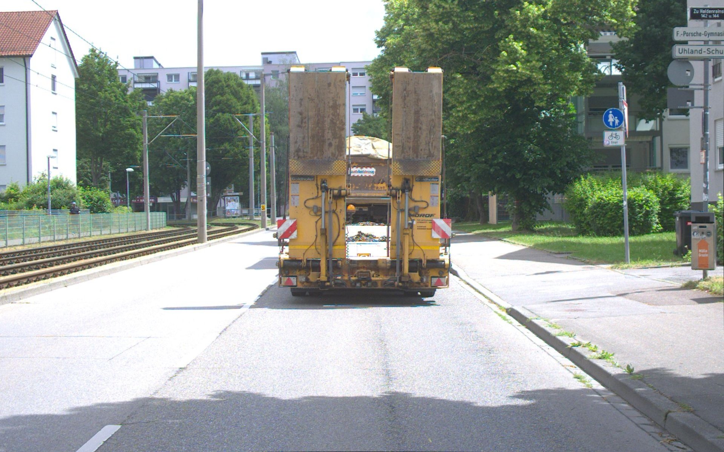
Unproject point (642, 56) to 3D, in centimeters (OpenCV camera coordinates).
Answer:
(1131, -657, 5168)

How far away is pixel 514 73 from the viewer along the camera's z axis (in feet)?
154

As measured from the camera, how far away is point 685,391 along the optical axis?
9718 millimetres

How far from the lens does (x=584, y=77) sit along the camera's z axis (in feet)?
156

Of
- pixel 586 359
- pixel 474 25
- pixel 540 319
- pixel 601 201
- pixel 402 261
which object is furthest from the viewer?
pixel 474 25

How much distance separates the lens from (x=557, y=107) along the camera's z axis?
179 feet

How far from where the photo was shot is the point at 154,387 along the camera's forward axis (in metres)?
10.6

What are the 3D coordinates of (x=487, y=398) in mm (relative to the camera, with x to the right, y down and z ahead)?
(999, 1378, 10125)

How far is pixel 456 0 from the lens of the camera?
1971 inches

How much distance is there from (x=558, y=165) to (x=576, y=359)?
38562 millimetres

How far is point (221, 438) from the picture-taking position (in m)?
8.36

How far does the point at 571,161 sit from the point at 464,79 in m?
6.68

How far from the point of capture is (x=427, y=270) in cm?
1860

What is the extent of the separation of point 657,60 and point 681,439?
44939 millimetres

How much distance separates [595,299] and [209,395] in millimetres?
10159

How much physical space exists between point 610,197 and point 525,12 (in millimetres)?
8278

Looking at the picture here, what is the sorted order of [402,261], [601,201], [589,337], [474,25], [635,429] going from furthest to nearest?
[474,25] → [601,201] → [402,261] → [589,337] → [635,429]

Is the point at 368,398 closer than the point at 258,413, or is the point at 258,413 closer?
the point at 258,413

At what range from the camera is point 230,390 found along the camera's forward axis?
34.5 ft

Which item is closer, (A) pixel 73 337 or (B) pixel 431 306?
(A) pixel 73 337

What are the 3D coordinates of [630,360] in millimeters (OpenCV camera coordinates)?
(2443, 1250, 11665)

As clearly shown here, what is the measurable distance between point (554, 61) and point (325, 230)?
30.5 meters

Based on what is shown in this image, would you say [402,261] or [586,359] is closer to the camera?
[586,359]
